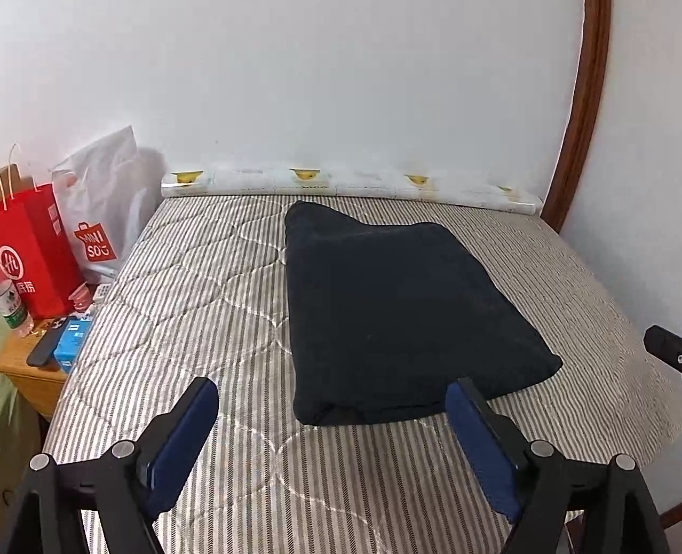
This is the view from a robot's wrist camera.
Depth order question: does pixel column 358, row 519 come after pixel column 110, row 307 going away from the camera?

no

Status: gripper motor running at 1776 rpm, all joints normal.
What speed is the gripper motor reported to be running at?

The gripper motor is running at 1776 rpm.

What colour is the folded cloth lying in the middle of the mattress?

Black or very dark grey

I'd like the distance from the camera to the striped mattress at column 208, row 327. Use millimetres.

343 mm.

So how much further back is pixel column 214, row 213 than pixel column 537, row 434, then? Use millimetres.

289 mm farther.

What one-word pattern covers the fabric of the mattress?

Stripes

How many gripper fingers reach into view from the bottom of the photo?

Two fingers

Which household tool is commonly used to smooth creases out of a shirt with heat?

An iron is commonly used to smooth out creases.

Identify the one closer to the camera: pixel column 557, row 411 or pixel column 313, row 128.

pixel column 557, row 411

